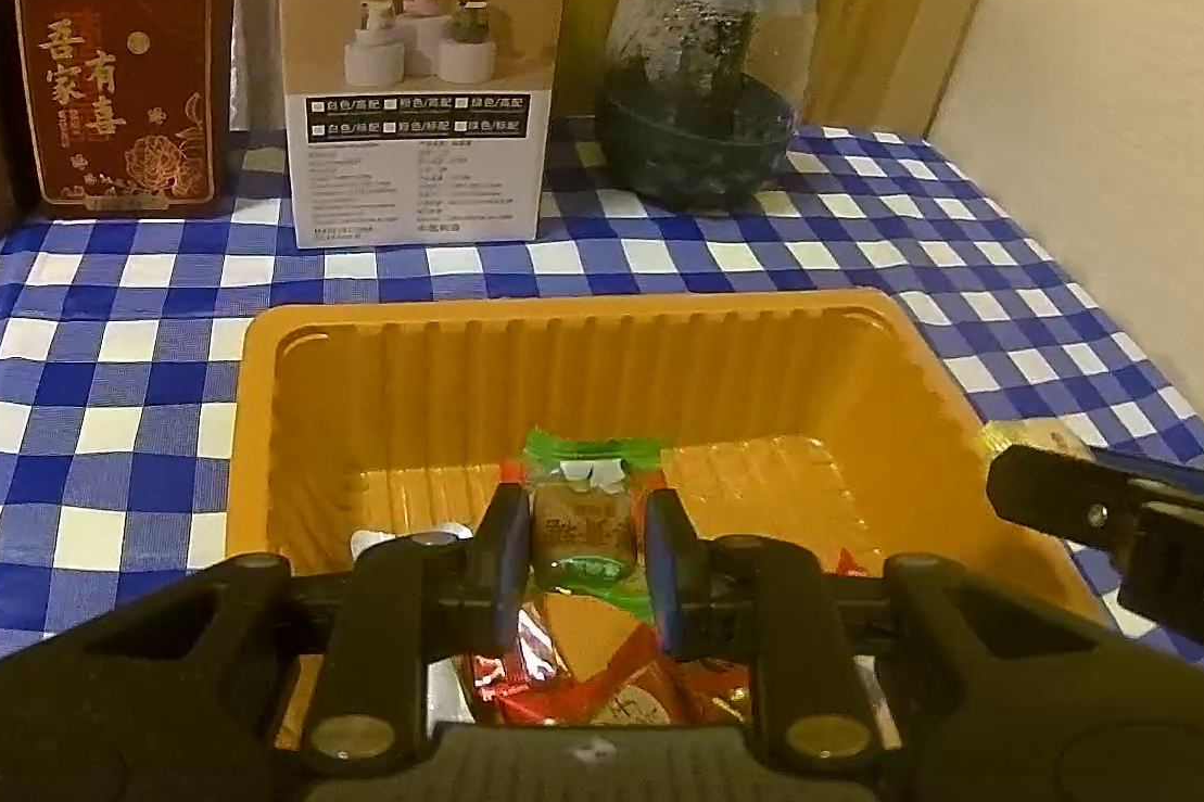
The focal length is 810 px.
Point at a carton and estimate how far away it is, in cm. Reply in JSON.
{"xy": [125, 73], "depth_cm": 34.8}
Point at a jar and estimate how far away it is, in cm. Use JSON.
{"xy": [706, 67], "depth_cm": 43.0}
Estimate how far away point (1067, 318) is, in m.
0.490
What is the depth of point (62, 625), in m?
0.224
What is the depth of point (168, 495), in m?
0.280
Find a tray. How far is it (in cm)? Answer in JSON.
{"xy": [581, 328], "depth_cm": 31.0}
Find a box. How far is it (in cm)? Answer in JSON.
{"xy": [423, 56], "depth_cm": 36.3}
